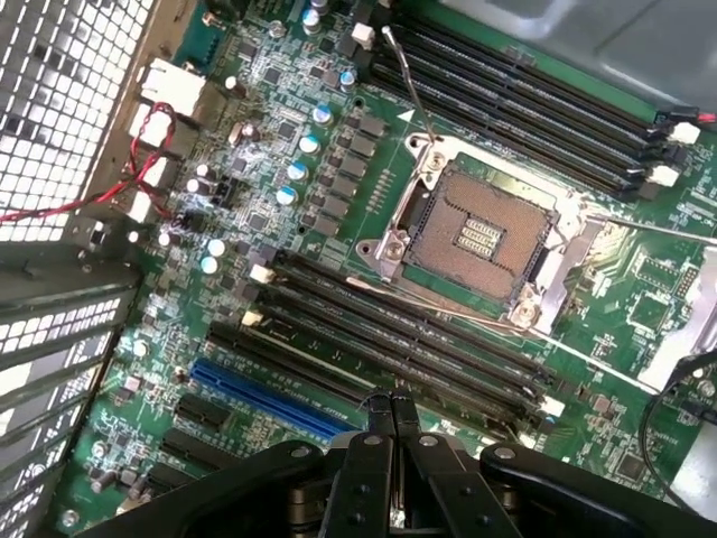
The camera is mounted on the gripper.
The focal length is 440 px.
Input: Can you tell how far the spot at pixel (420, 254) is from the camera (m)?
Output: 0.211 meters
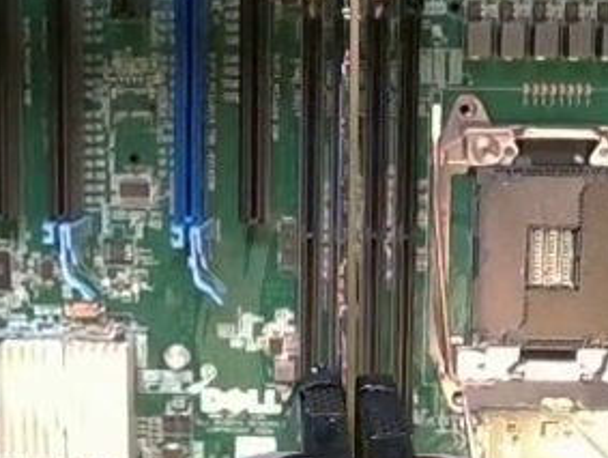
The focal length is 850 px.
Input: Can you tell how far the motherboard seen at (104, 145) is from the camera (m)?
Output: 0.272 meters
